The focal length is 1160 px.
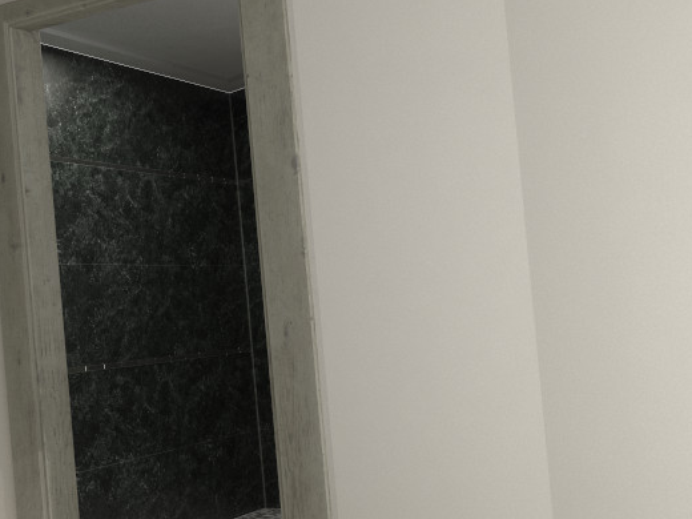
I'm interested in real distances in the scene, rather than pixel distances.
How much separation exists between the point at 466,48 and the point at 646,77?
2.06 feet

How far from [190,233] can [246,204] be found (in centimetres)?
58

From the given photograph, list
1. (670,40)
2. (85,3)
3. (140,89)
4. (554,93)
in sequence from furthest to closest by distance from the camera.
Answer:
(140,89)
(85,3)
(554,93)
(670,40)

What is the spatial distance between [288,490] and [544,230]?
1.26m

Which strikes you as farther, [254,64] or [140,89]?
[140,89]

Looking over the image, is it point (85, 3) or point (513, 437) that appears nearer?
point (513, 437)

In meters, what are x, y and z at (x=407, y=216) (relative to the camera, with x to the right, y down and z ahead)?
(0.20, -0.14, 3.82)

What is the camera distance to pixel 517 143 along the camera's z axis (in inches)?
144

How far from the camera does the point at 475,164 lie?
12.2 ft

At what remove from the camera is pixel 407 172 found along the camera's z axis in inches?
151

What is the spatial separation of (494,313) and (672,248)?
0.63 meters

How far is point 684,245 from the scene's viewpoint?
10.9 feet

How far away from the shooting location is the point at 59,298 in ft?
16.1

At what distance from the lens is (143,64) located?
7246 mm

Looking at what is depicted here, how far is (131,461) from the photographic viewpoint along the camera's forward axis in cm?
690

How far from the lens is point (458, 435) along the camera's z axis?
3736mm

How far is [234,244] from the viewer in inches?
318

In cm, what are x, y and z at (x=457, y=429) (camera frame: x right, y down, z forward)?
(35, 54, 374)

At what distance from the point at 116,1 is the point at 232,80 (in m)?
3.34

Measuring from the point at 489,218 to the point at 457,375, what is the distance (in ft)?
1.69

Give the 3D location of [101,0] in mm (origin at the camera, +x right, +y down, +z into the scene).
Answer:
(-866, -946, 4541)

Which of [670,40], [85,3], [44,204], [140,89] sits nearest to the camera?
[670,40]

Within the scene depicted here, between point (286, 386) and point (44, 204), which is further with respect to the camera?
point (44, 204)
